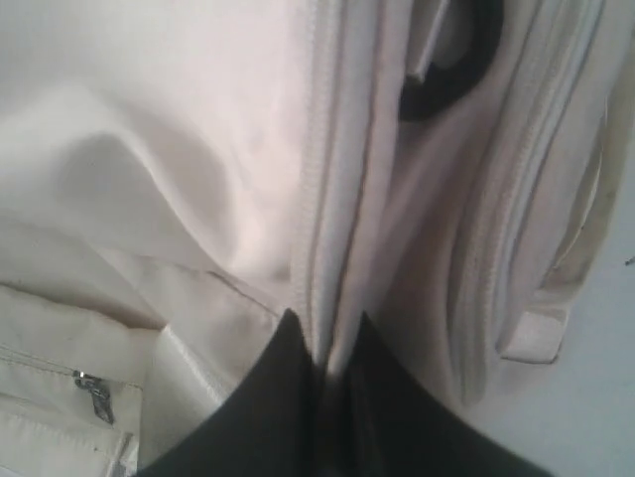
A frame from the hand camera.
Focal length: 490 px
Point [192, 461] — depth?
The depth is 6.2cm.
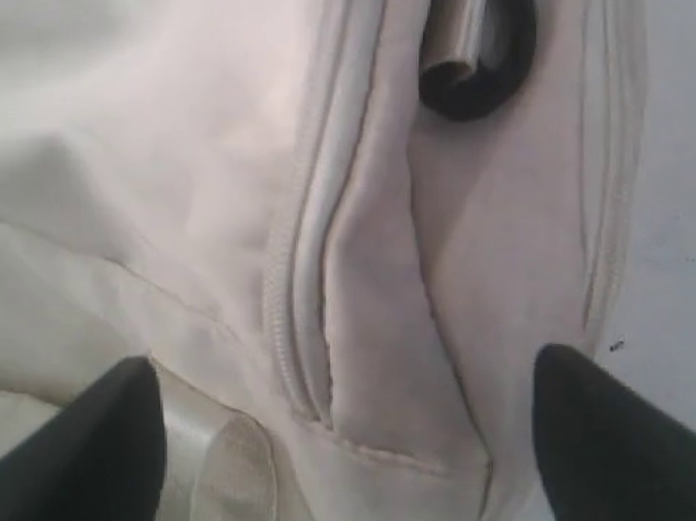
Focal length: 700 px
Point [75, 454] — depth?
The depth is 8.9cm.
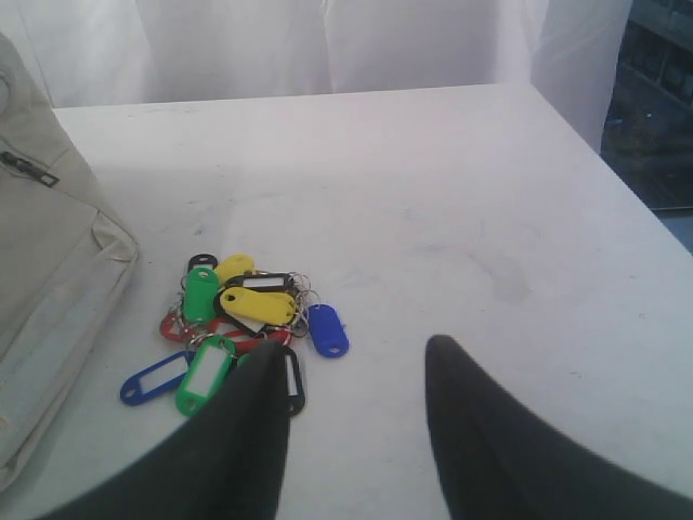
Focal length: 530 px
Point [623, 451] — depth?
The depth is 27.3cm.
